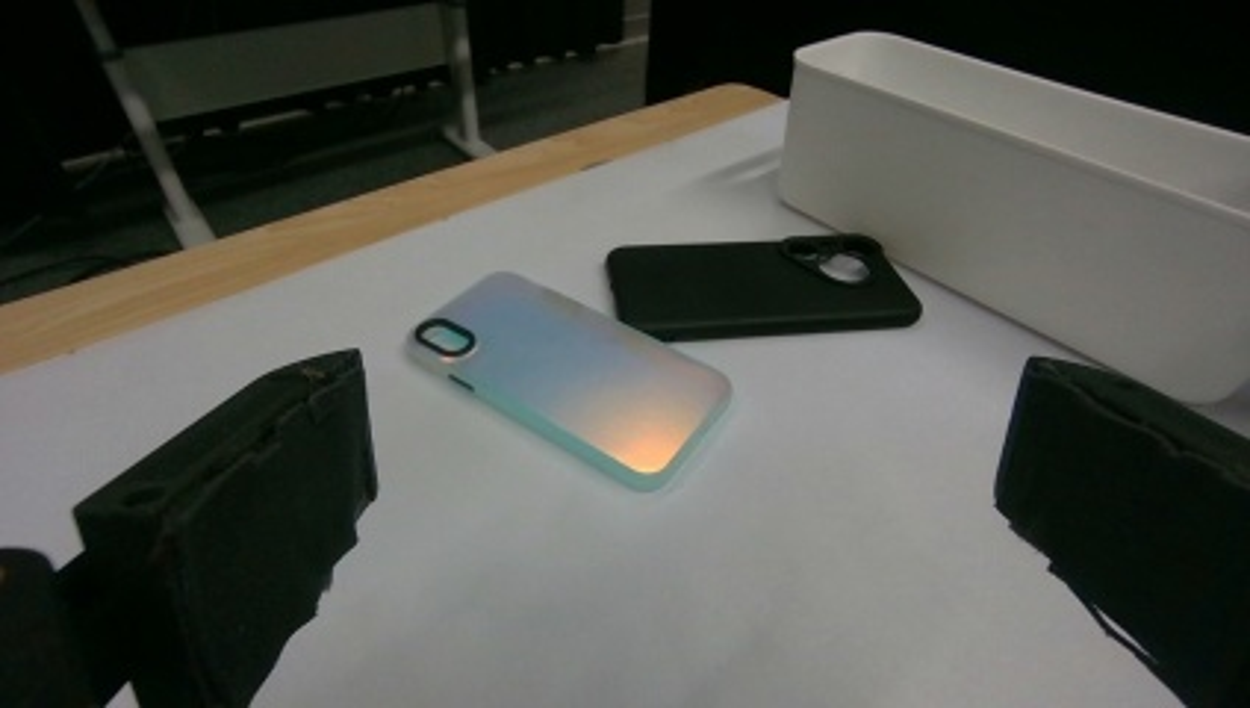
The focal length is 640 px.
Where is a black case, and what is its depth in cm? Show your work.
Location: (759, 284)
Edges: (610, 296), (901, 279)
Apparent size = sqrt((901 - 610)^2 + (296 - 279)^2) = 291 px
Physical size ≈ 16.3 cm
Depth = focal length * physical size / apparent size = 640 * 16.3 / 291 = 35.8 cm
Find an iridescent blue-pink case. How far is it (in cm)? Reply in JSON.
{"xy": [576, 379], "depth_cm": 29.0}
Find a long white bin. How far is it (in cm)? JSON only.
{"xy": [1033, 190], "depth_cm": 30.6}
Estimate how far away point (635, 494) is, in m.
0.255
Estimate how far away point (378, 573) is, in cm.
22.3
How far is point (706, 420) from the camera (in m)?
0.279
